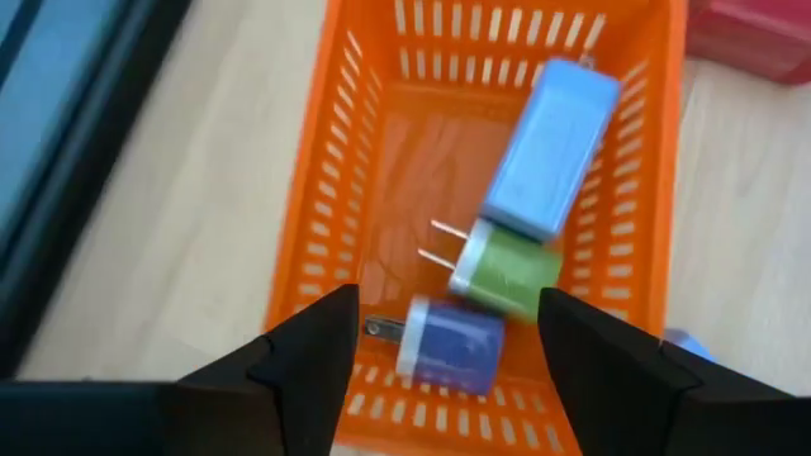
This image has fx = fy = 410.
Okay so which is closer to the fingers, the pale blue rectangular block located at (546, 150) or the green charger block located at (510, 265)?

the green charger block

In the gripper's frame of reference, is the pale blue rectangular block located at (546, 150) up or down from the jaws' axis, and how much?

1.4 inches up

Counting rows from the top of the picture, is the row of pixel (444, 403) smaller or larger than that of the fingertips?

larger

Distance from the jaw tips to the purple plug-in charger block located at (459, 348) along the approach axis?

0.9 inches

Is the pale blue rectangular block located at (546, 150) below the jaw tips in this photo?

no

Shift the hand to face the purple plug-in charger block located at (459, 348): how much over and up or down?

0.3 inches right; 1.2 inches down

